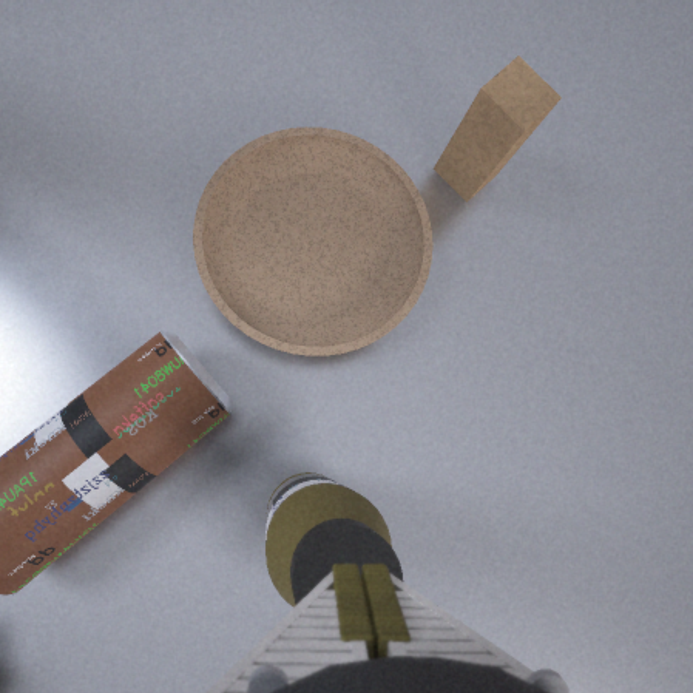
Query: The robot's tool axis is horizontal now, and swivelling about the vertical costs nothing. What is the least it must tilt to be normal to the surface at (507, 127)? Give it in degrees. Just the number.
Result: 1
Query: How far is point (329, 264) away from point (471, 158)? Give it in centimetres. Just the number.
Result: 9.5
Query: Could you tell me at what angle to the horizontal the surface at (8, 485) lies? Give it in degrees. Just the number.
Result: 18
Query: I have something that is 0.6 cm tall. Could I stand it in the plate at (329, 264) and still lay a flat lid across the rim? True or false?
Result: True.
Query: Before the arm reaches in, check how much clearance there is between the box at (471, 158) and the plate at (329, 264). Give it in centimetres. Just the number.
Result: 2.5
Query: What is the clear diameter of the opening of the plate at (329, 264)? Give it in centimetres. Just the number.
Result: 12.1
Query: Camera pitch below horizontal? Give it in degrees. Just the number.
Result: 76
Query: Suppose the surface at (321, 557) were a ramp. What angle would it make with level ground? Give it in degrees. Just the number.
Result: 0
